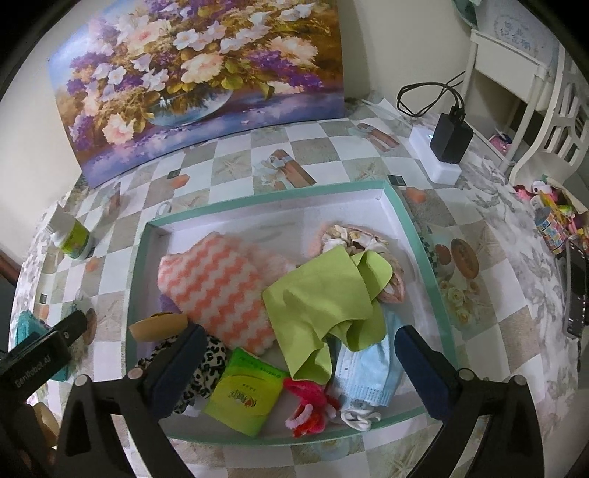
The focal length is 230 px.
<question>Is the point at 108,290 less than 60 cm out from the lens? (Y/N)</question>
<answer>Y</answer>
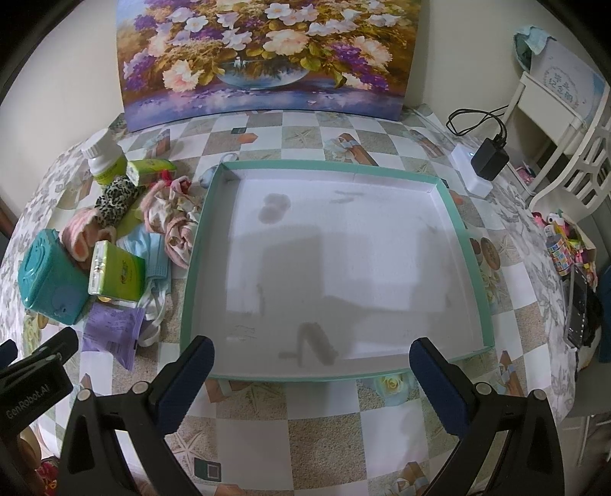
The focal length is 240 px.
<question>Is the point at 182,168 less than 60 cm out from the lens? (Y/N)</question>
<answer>Y</answer>
